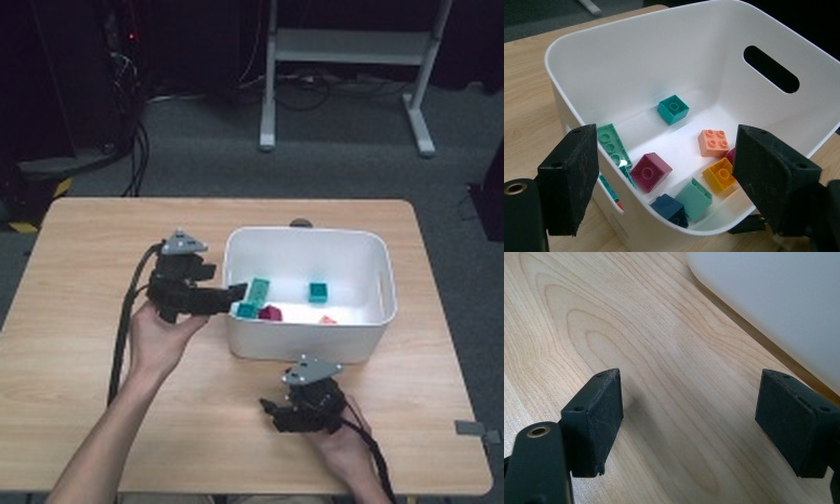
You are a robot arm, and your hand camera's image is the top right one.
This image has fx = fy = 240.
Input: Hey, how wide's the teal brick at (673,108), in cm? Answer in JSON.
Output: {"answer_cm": 3.8}
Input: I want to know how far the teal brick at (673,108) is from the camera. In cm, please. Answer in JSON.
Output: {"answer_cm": 32.5}
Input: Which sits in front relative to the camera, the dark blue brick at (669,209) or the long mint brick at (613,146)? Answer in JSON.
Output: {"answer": "dark blue brick"}
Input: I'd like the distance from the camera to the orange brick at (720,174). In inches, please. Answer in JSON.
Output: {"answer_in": 11.3}
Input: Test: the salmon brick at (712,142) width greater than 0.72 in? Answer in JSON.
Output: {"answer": true}
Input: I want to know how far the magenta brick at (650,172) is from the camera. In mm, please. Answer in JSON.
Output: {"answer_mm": 265}
